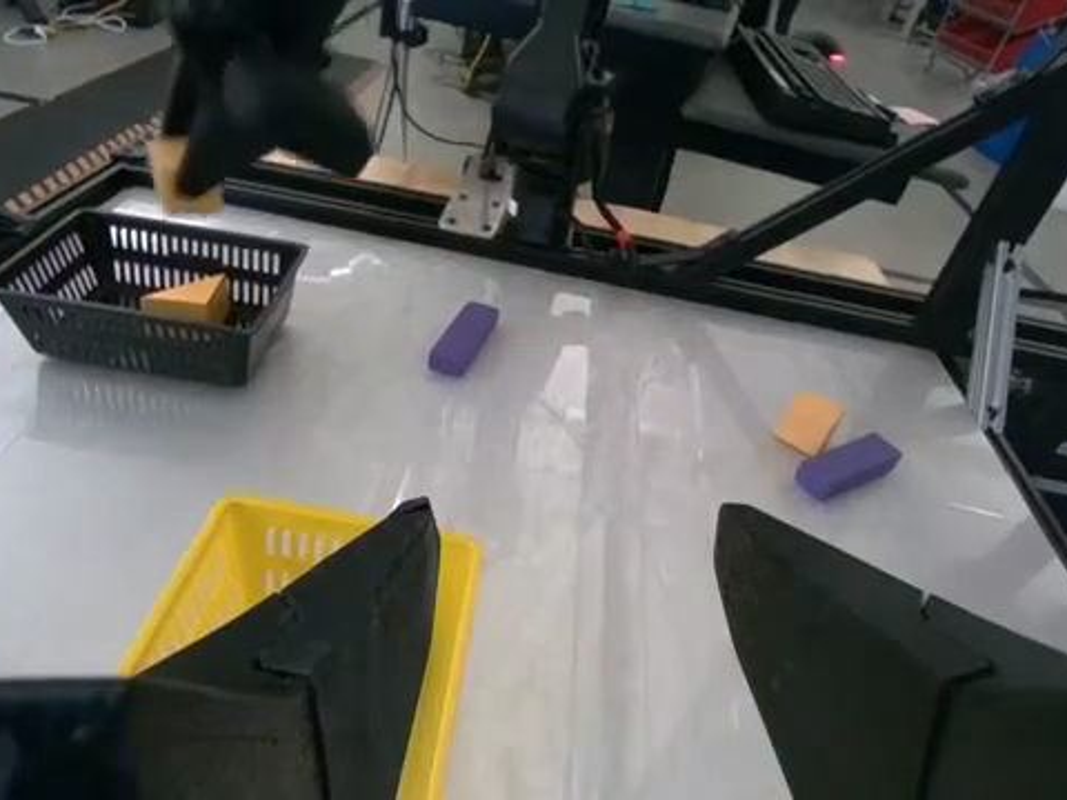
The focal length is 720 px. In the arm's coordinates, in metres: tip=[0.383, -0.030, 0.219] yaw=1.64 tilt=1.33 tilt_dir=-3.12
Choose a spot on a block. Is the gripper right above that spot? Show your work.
Block: pixel (856, 463)
Where the gripper would land: below the picture
Offset right in the picture ≈ 0.262 m
Offset up in the picture ≈ 0.307 m
Picture right, in the arm's axes = (cos(yaw), sin(yaw)) = (cos(1.64), sin(1.64)) = (-0.069, 0.998)
Picture up, in the arm's axes = (-sin(yaw), cos(yaw)) = (-0.998, -0.069)
Move = offset right × picture right + offset up × picture up = 0.262 × (-0.069, 0.998) + 0.307 × (-0.998, -0.069) = (-0.324, 0.240) m
Goal = tip + move = (0.383, -0.030) + (-0.324, 0.240) = (0.059, 0.210) m
Length of the move = √((-0.324)² + 0.240²) = 0.403 m
Lined up (within 0.02 m)? 0.403 ≥ 0.02, so no
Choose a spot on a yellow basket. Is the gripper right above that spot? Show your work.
Yellow basket: pixel (265, 541)
Where the gripper would land: below the picture
Offset right in the picture ≈ -0.094 m
Offset up in the picture ≈ 0.157 m
Picture right, in the arm's axes = (cos(yaw), sin(yaw)) = (cos(1.64), sin(1.64)) = (-0.069, 0.998)
Picture up, in the arm's axes = (-sin(yaw), cos(yaw)) = (-0.998, -0.069)
Move = offset right × picture right + offset up × picture up = -0.094 × (-0.069, 0.998) + 0.157 × (-0.998, -0.069) = (-0.150, -0.105) m
Goal = tip + move = (0.383, -0.030) + (-0.150, -0.105) = (0.233, -0.135) m
Length of the move = √((-0.150)² + (-0.105)²) = 0.183 m
Lined up (within 0.02 m)? 0.183 ≥ 0.02, so no
